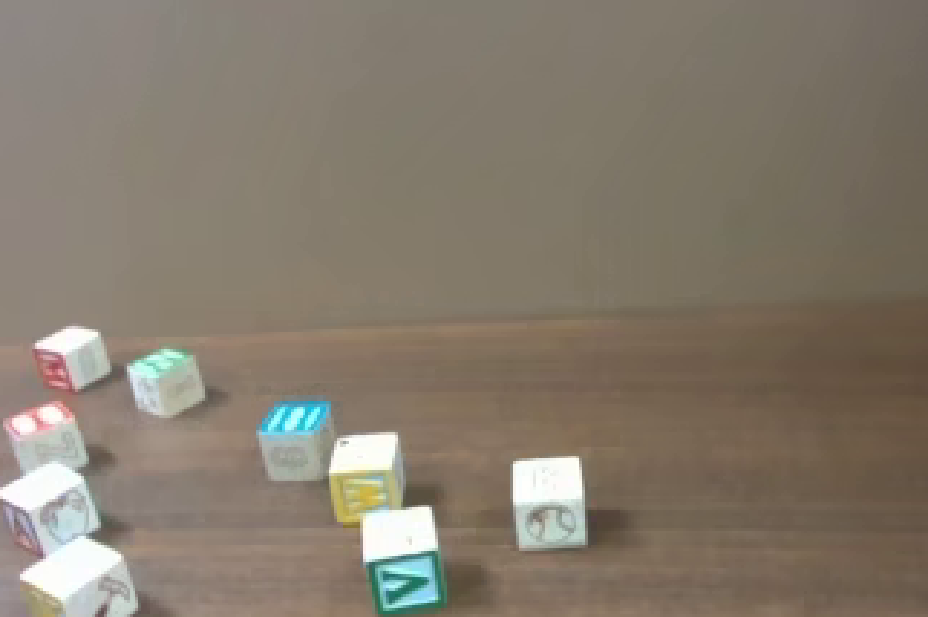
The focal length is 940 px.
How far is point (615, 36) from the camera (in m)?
0.550
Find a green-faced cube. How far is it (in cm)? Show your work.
Pixel: (402, 560)
Opposite edges: (393, 511), (412, 614)
Apparent size = sqrt((412 - 393)**2 + (614 - 511)**2) = 105 px
Actual size ~ 4.1 cm
Depth = focal length * actual size / apparent size = 940 * 4.1 / 105 = 36.7 cm
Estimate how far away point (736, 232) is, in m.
0.596
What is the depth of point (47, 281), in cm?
65.6
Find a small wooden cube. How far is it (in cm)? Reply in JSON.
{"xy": [76, 583], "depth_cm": 36.8}
